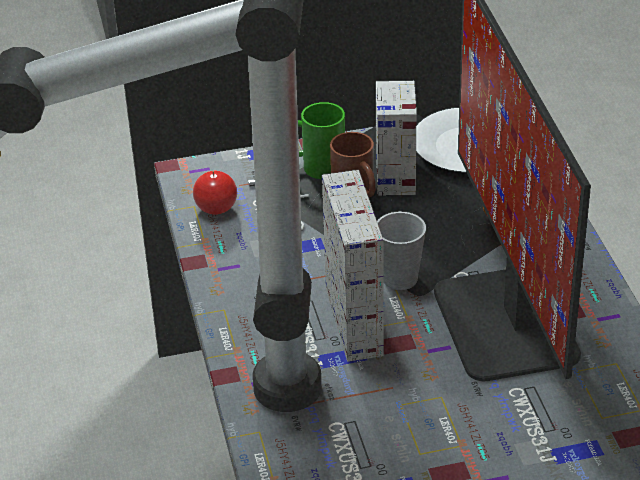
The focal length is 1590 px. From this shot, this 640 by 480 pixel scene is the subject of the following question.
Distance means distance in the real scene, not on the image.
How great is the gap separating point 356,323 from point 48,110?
207.9 cm

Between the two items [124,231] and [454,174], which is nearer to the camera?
[454,174]

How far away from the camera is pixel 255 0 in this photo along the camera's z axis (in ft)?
5.967

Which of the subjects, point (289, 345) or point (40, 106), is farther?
point (289, 345)

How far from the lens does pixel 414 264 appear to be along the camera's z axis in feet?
7.770

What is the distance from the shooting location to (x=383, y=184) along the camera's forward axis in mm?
2565

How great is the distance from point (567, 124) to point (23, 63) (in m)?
2.326

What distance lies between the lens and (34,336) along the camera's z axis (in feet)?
11.317

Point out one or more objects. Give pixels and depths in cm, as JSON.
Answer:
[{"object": "cup", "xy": [401, 248], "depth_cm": 233.3}, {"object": "box", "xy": [396, 137], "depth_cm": 250.6}]

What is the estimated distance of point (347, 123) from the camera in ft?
10.234

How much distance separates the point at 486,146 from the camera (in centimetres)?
226.6

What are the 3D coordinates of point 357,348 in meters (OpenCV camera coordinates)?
(0.054, 0.155, 2.268)

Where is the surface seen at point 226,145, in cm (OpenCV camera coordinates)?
(-18.2, -18.4, 308.4)

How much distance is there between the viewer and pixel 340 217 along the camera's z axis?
2189 millimetres

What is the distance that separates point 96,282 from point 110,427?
0.460 metres

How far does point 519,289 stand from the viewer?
2.257 meters

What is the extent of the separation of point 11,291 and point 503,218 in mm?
1644

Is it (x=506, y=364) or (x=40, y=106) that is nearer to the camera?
(x=40, y=106)
